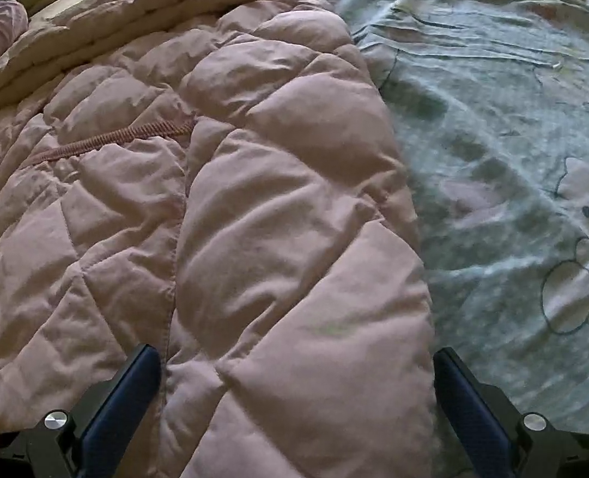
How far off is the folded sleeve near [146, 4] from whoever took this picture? approximately 234 millimetres
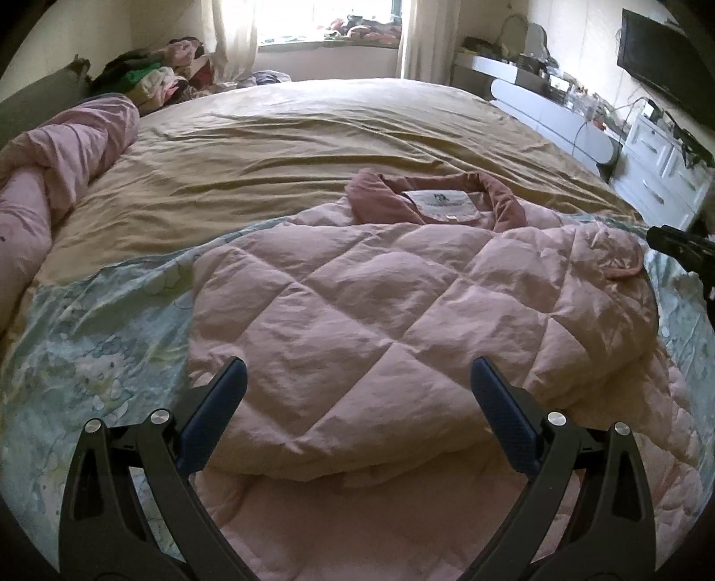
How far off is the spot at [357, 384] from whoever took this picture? approximately 140 millimetres
